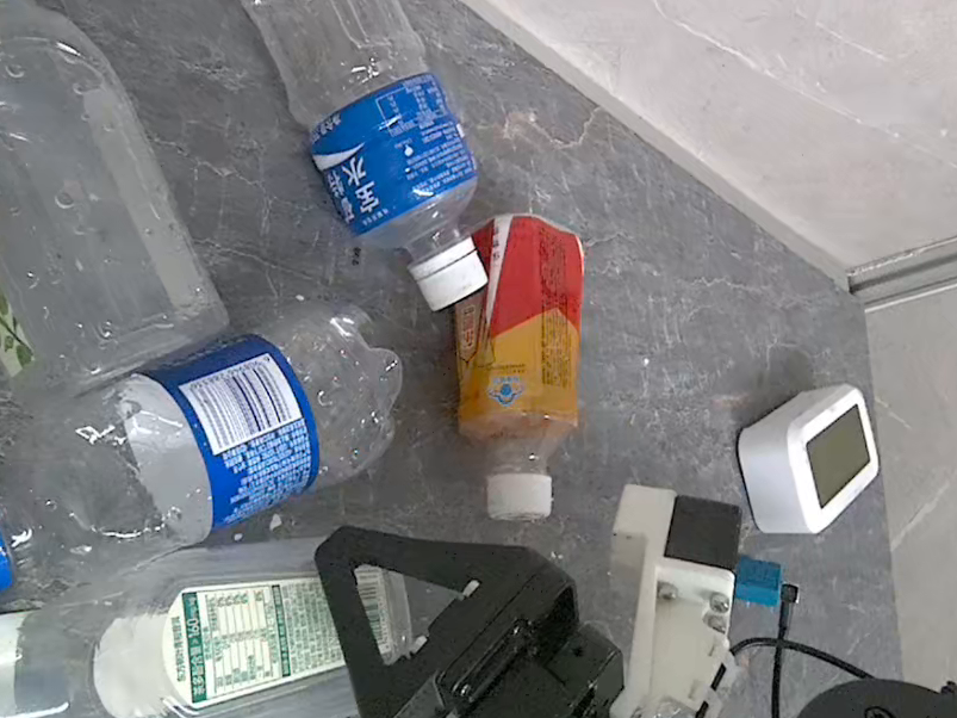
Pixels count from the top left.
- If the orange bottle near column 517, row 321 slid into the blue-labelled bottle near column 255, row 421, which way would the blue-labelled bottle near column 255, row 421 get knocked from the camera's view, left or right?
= left
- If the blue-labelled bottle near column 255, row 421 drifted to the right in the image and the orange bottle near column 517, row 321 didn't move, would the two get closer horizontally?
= yes
